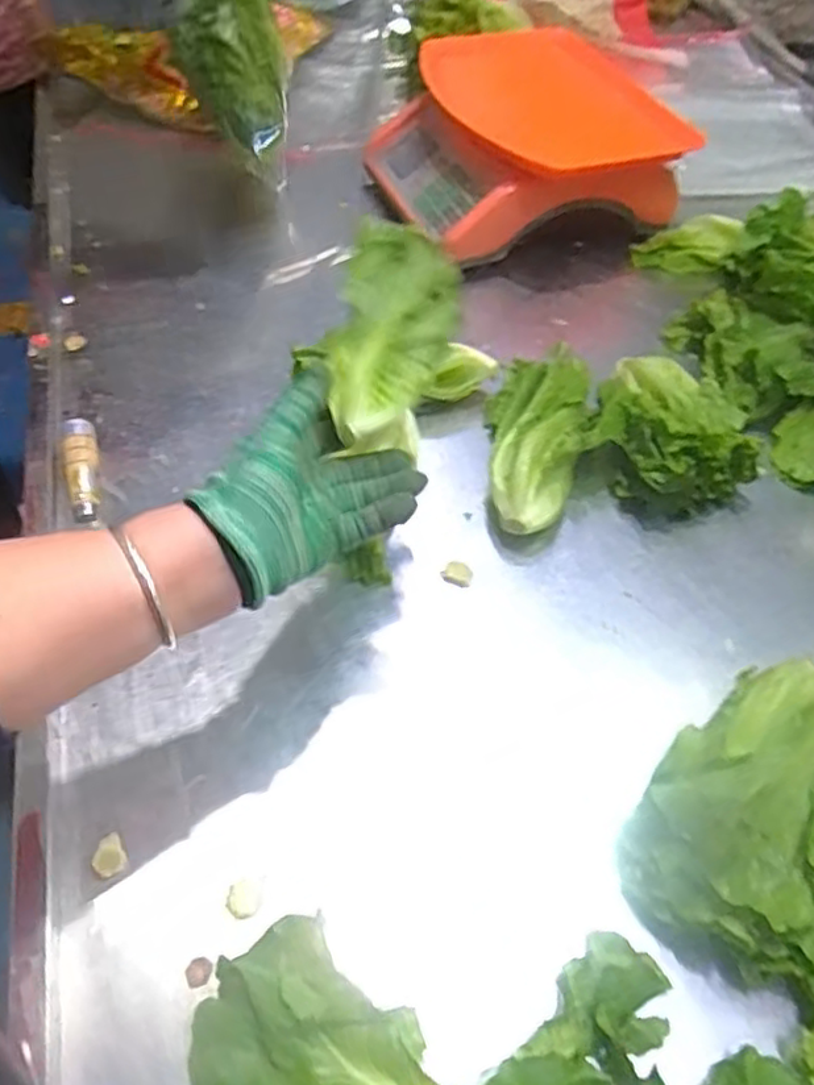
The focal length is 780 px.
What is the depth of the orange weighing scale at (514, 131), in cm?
89.4
